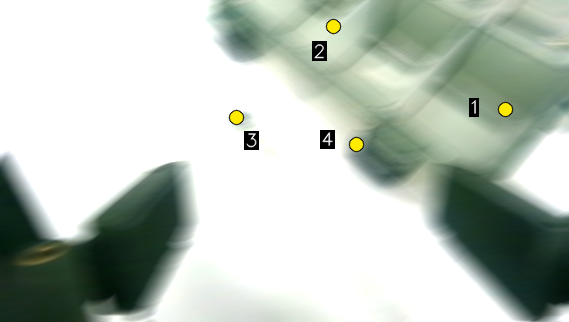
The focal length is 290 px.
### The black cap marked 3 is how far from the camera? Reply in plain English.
From the lens, the black cap marked 3 is about 6.7 in away.

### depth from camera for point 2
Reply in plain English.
The camera depth at point 2 is 5.5 in.

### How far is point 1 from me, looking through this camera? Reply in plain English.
The distance from the camera to point 1 comes out to 6.1 in.

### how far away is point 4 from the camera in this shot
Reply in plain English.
The picture puts point 4 at a depth of 6.5 in.

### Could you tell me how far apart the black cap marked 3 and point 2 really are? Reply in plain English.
Straight-line distance, the black cap marked 3 to point 2: 2.8 in.

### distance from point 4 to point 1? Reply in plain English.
The estimated distance from point 1 to point 4 is 3.2 in.

